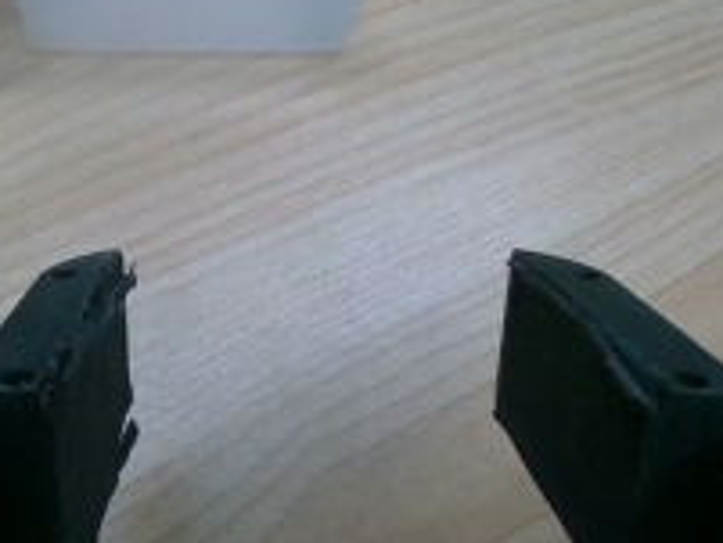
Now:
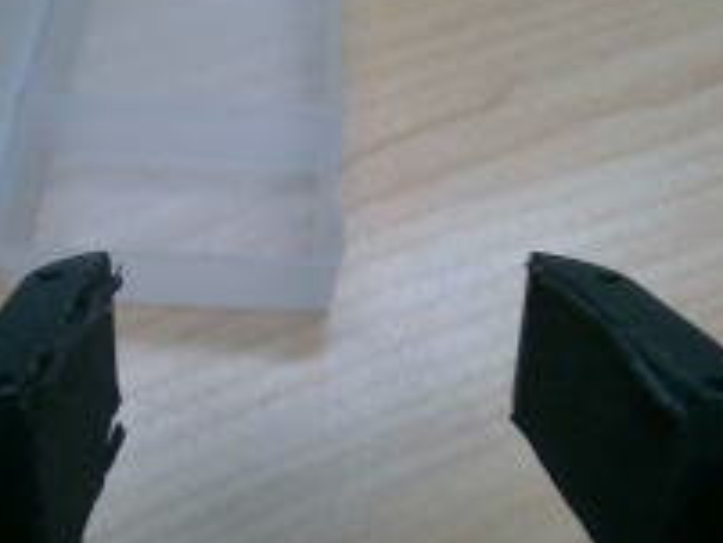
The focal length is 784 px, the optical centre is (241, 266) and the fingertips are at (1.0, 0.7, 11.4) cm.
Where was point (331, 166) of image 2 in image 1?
out of view
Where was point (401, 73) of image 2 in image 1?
out of view
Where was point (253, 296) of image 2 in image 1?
[271, 39]
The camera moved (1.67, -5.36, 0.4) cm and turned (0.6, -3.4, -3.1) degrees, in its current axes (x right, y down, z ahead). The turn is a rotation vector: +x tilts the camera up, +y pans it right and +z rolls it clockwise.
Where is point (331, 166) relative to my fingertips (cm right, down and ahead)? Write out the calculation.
Match in image 1: out of view, so can't triangulate
Depth: about 18.9 cm
Right of the camera = (x - centre x) * depth / focal length = (331 - 241) * 18.9 / 784 = 2.2 cm
Down from the camera = (y - centre y) * depth / focal length = (166 - 266) * 18.9 / 784 = -2.4 cm
Offset = (right, down, depth) - fingertips = (2.2, -2.4, 18.9) - (1.0, 0.7, 11.4) = (1.2, -3.1, 7.5) cm
Is that point where the fingertips would close? no
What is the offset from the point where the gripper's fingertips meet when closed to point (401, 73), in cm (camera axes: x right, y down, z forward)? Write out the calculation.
Match in image 1: out of view, so can't triangulate
Depth: about 20.9 cm
Right of the camera = (x - centre x) * depth / focal length = (401 - 241) * 20.9 / 784 = 4.3 cm
Down from the camera = (y - centre y) * depth / focal length = (73 - 266) * 20.9 / 784 = -5.1 cm
Offset = (right, down, depth) - fingertips = (4.3, -5.1, 20.9) - (1.0, 0.7, 11.4) = (3.3, -5.8, 9.5) cm
Is that point where the fingertips would close? no
